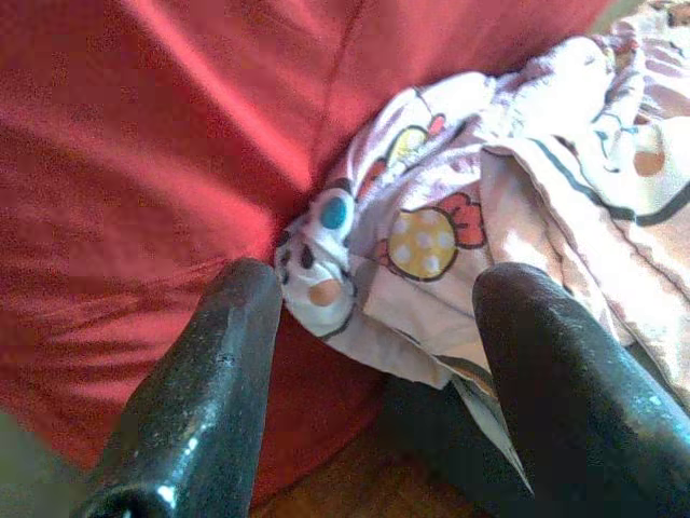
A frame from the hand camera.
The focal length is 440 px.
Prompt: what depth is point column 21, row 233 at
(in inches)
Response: 8.5in from the camera.

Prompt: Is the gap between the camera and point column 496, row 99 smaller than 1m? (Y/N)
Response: Y

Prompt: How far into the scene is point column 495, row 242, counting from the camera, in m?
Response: Approximately 0.354m.

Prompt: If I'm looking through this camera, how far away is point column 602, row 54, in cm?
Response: I'd say 52.9cm.

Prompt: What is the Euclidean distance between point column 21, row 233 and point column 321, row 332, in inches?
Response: Best guess: 10.2in.

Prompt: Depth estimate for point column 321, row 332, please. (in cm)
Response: Depth: 41.9cm.

